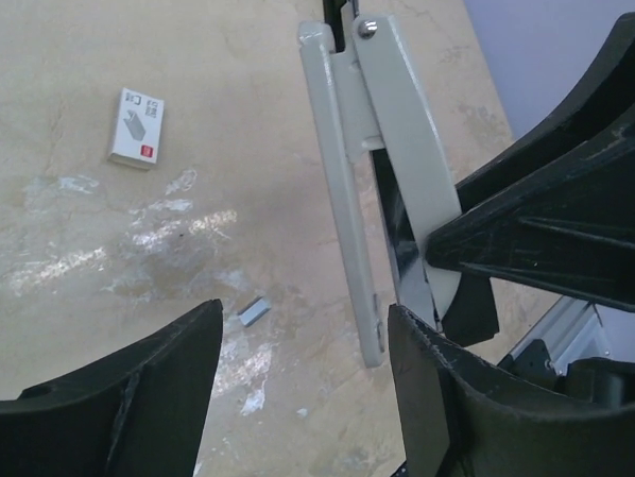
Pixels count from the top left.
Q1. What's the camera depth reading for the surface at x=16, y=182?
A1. around 0.273 m

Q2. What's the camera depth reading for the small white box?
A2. around 0.309 m

